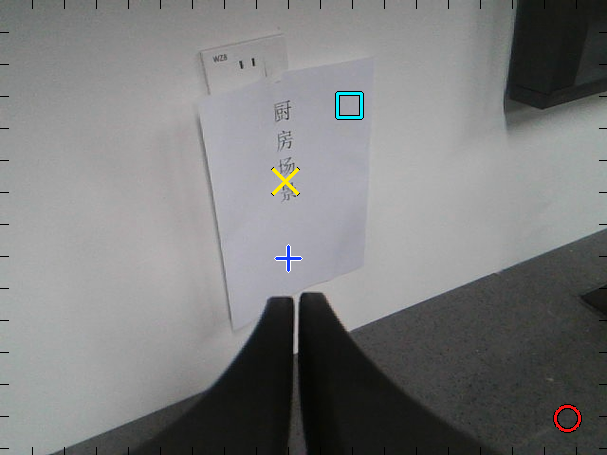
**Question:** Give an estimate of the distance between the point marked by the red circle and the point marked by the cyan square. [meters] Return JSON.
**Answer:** {"estimate_m": 0.446}

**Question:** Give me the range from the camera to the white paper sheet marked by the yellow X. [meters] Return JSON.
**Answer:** {"estimate_m": 0.526}

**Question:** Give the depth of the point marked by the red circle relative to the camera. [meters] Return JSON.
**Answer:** {"estimate_m": 0.555}

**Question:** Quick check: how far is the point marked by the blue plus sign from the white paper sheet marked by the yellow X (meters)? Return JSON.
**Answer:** {"estimate_m": 0.105}

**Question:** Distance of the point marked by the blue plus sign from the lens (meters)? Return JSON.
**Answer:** {"estimate_m": 0.576}

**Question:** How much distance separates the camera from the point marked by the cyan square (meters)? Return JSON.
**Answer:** {"estimate_m": 0.524}

